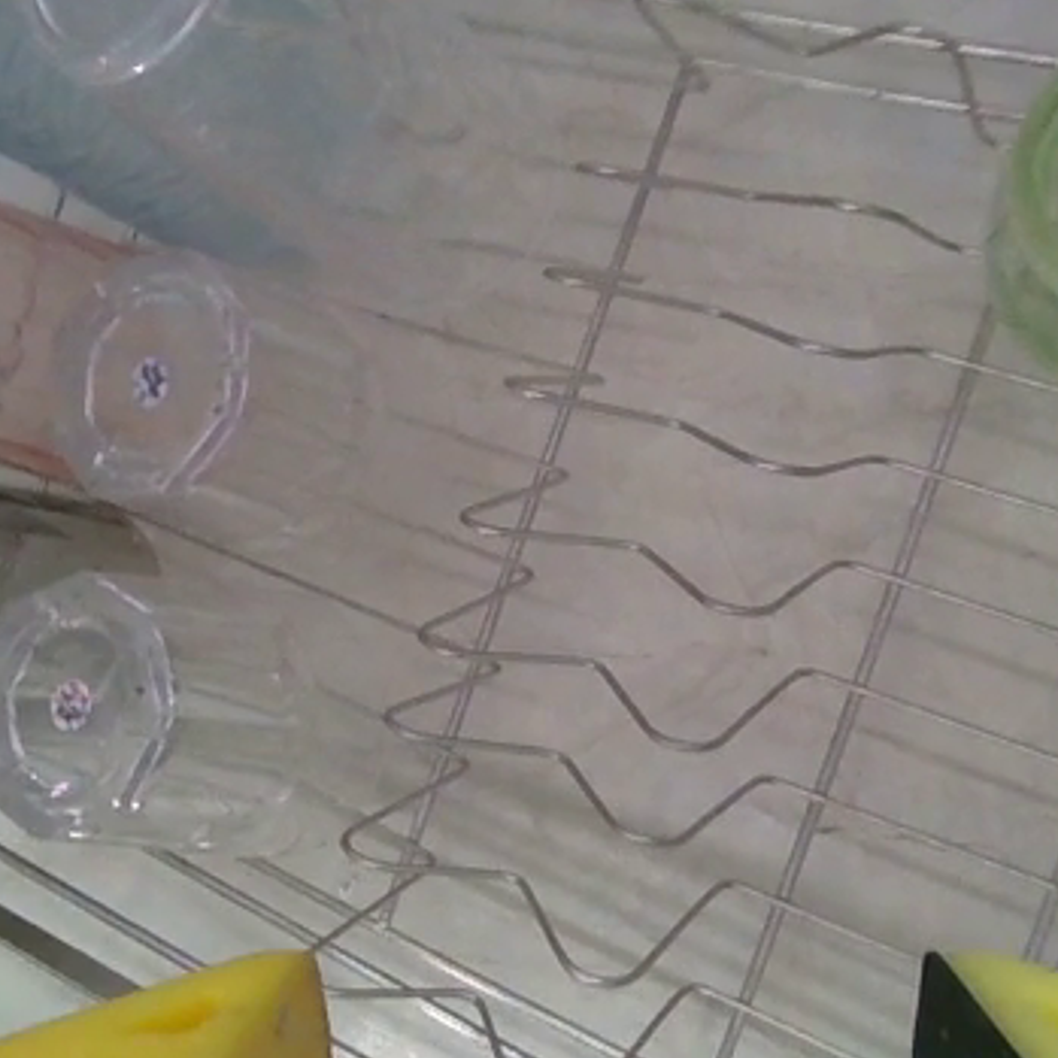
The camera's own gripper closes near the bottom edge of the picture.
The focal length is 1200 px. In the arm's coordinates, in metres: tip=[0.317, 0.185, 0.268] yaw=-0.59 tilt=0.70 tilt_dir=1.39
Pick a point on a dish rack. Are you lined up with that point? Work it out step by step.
Dish rack: at (783, 644)
Spot straight below the gripper: (920, 838)
Gap right in the picture: about -0.036 m
Gap up in the picture: about 0.055 m
Picture right, in the arm's axes = (cos(yaw), sin(yaw)) = (cos(-0.59), sin(-0.59)) = (0.831, -0.556)
Picture up, in the arm's axes = (-sin(yaw), cos(yaw)) = (0.556, 0.831)
Move = gap right * picture right + gap up * picture up = -0.036 * (0.831, -0.556) + 0.055 * (0.556, 0.831) = (0.001, 0.066) m
Target = tip + move = (0.317, 0.185) + (0.001, 0.066) = (0.318, 0.251) m
Length of the move = sqrt(0.001^2 + 0.066^2) = 0.066 m
Lined up (within 0.02 m)? 0.066 >= 0.02, so no
